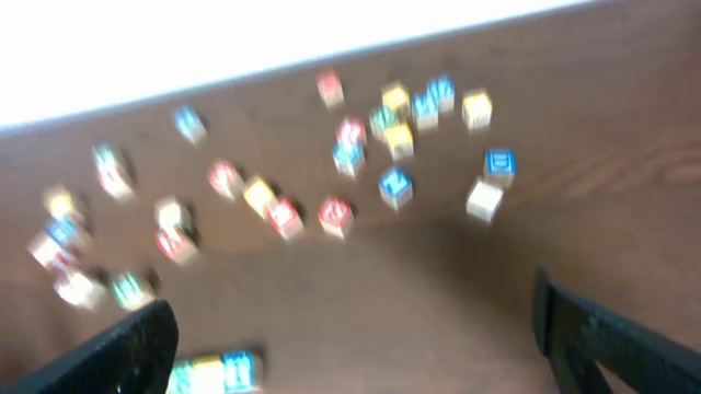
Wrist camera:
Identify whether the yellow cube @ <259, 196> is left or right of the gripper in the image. Left!
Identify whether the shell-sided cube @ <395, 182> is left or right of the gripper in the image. Right!
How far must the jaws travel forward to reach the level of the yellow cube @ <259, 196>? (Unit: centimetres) Roughly 34.6 centimetres.
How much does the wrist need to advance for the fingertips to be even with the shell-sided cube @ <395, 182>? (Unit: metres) Looks like 0.331 metres.
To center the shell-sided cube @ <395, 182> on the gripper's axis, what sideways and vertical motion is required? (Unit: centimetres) The gripper should go 5.7 centimetres right and 9.4 centimetres down.
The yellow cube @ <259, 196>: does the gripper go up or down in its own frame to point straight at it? To aim directly at the yellow cube @ <259, 196>, the end effector must shift, in its own frame, down.
